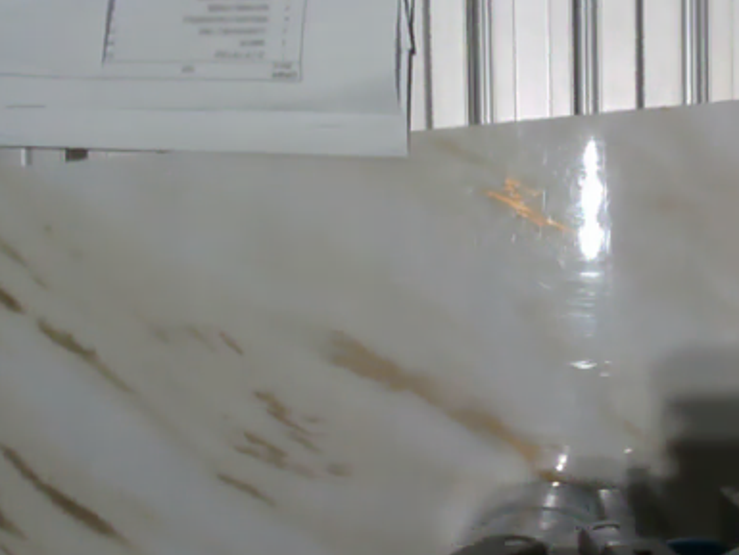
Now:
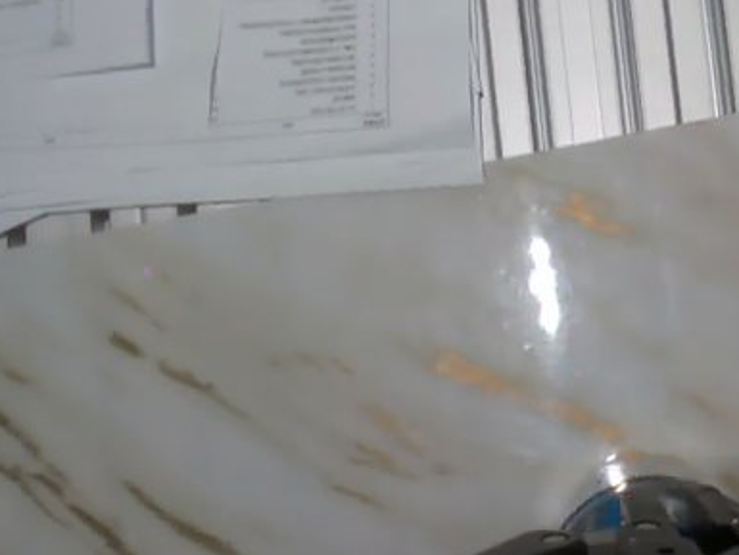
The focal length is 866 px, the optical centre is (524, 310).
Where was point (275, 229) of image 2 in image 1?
[171, 185]
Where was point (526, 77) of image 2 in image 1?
[468, 33]
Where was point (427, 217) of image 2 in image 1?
[341, 189]
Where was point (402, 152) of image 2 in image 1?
[318, 110]
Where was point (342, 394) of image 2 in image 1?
[235, 378]
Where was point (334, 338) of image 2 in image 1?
[231, 316]
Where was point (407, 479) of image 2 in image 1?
[300, 477]
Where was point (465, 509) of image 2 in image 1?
[359, 516]
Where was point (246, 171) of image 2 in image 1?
[142, 115]
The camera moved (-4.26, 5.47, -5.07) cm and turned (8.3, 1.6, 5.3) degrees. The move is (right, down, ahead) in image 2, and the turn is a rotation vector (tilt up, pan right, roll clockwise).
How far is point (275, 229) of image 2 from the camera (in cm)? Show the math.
Same point in image 1: (171, 185)
Lens distortion: small
Corrected for the turn = (171, 185) rotated by (-8.3, -1.6, -5.3) degrees = (141, 345)
Disparity in x = 141 − 275 = -134 px
Pixels from centre = 141 − 524 = -383 px
Depth = (focal length × move right − pixels from centre × move ahead) ÷ disparity = (866 × (-4.26) − (-383) × (-5.07)) ÷ (-134) = (-3689.16 − 1941.81) ÷ (-134) = -5630.97 ÷ (-134) = 42.0 cm
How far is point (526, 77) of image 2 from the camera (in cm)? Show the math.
Same point in image 1: (468, 33)
Lens distortion: small
Corrected for the turn = (468, 33) rotated by (-8.3, -1.6, -5.3) degrees = (427, 173)
Disparity in x = 427 − 526 = -99 px
Pixels from centre = 427 − 524 = -97 px
Depth = (focal length × move right − pixels from centre × move ahead) ÷ disparity = (866 × (-4.26) − (-97) × (-5.07)) ÷ (-99) = (-3689.16 − 491.79) ÷ (-99) = -4180.95 ÷ (-99) = 42.2 cm
